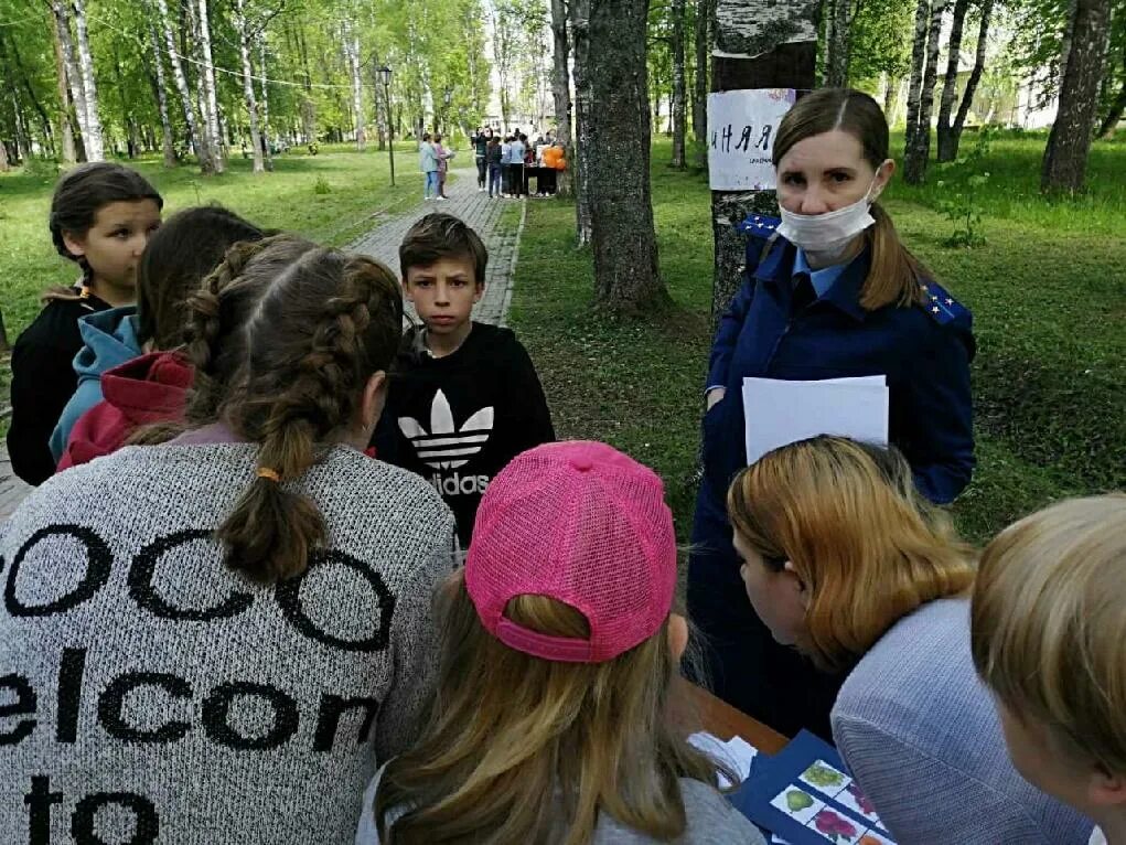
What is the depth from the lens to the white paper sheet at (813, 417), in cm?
214.3
